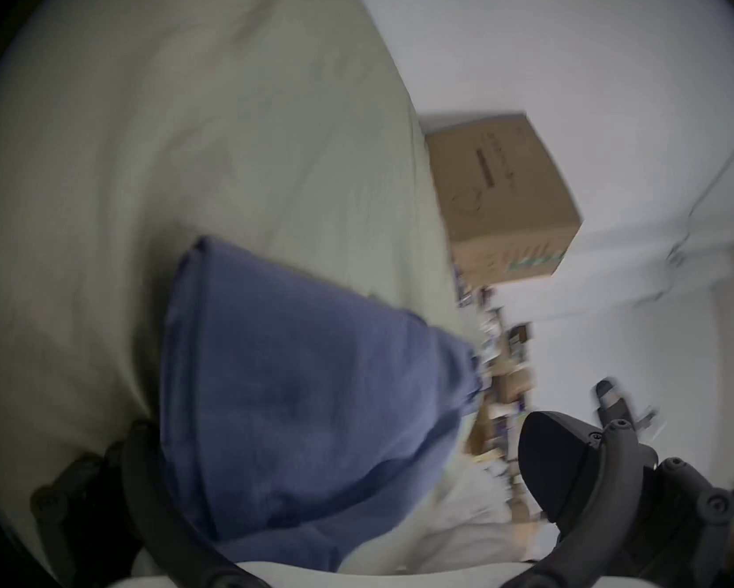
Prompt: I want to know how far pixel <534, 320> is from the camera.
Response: 285.0 cm

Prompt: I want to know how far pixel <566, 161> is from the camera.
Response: 97.5 cm

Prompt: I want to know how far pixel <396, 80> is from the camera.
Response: 55.0 cm

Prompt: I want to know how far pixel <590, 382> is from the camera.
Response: 231.7 cm

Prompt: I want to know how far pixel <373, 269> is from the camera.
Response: 19.2 cm

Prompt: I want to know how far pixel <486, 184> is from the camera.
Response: 77.9 cm

